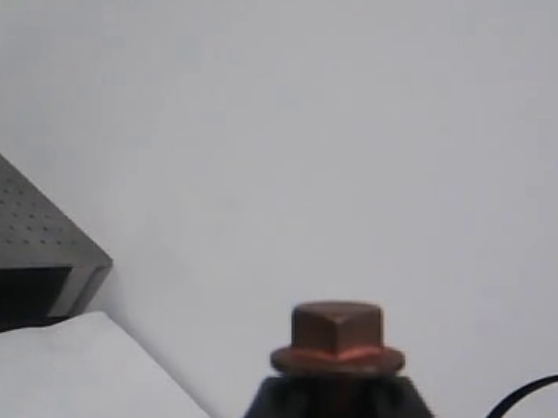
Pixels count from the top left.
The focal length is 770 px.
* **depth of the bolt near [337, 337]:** 11.0 cm
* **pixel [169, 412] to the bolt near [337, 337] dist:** 68.5 cm
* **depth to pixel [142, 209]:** 82.3 cm
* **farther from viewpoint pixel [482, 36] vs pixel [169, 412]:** Pixel [169, 412]
